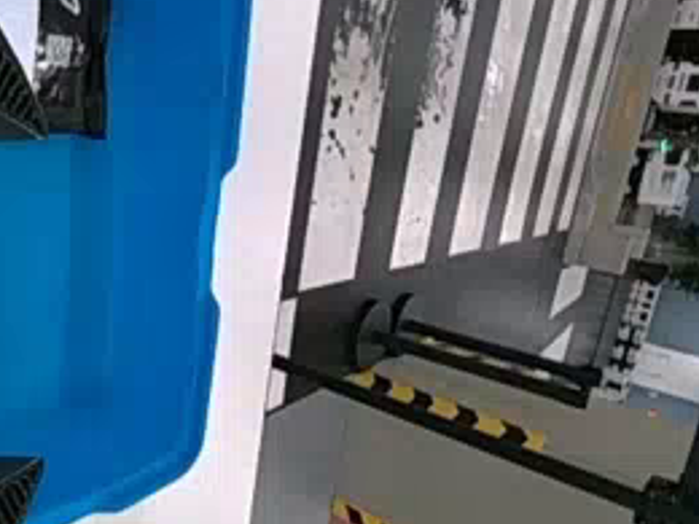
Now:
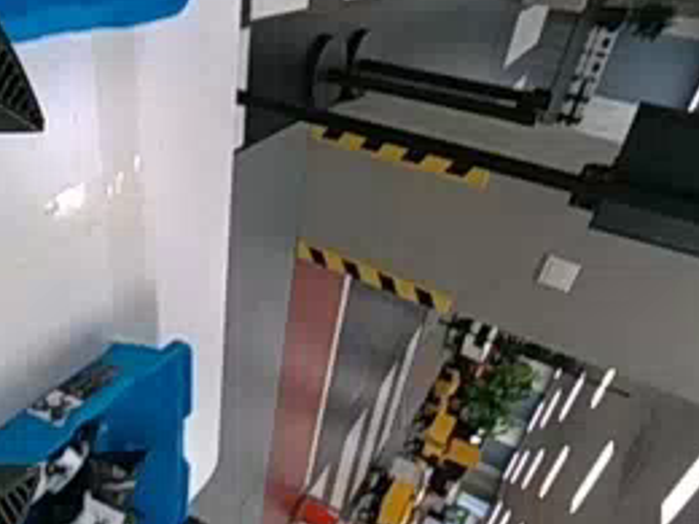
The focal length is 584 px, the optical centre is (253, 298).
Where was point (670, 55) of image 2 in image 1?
out of view
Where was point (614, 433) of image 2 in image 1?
out of view
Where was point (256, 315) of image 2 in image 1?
out of view
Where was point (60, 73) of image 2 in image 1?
hidden
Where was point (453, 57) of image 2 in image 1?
[496, 312]
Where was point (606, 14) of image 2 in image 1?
[646, 269]
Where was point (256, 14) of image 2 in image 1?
[303, 286]
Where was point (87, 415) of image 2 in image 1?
out of view
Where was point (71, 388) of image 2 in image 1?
out of view
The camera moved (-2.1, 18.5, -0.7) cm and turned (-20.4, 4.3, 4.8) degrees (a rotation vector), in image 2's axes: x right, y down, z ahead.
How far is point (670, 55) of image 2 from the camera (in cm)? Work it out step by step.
In image 1: out of view, so can't triangulate
Depth: about 929.8 cm
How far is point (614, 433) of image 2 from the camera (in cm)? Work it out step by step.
In image 1: out of view, so can't triangulate
Depth: about 638.2 cm
